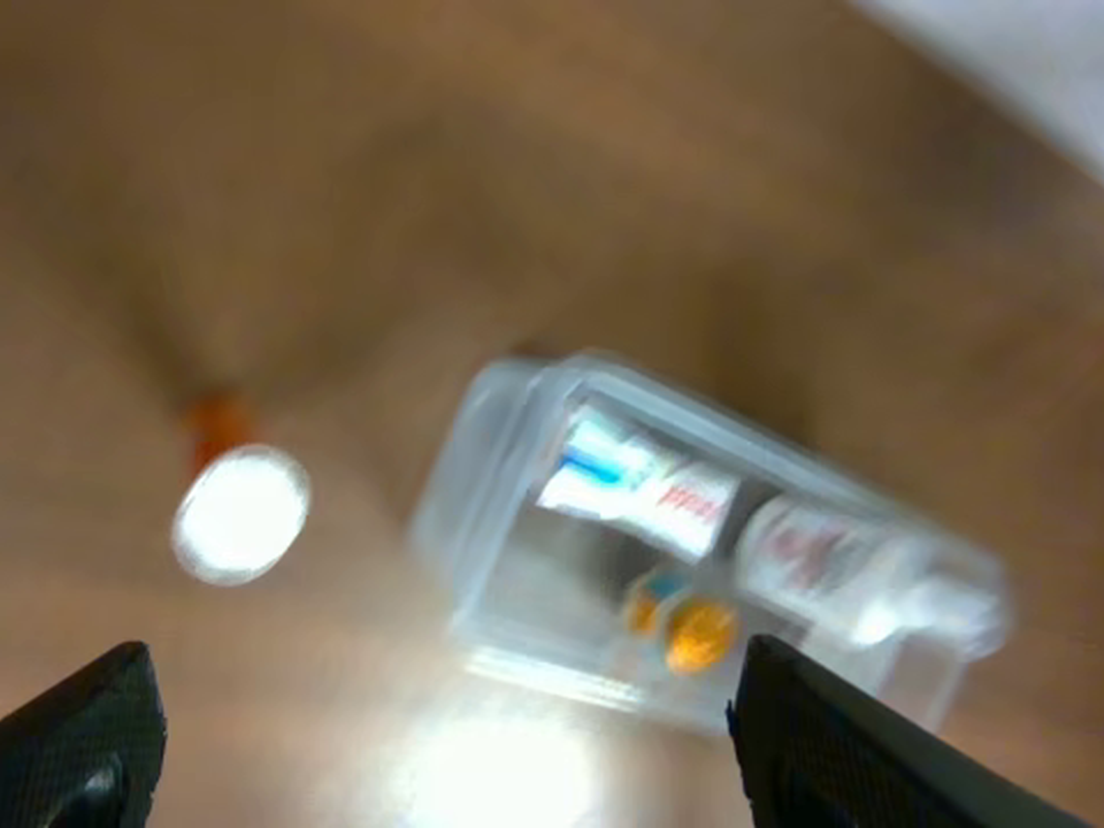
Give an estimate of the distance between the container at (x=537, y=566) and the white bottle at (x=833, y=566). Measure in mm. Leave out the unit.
158
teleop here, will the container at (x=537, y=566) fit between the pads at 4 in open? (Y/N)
N.
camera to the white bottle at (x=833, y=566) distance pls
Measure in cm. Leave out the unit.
39.7
